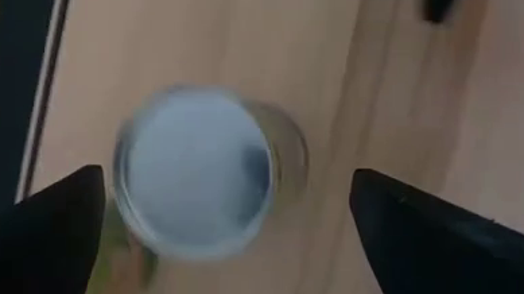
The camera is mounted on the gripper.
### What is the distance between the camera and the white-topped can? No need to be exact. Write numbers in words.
seven inches

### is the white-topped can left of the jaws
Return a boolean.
true

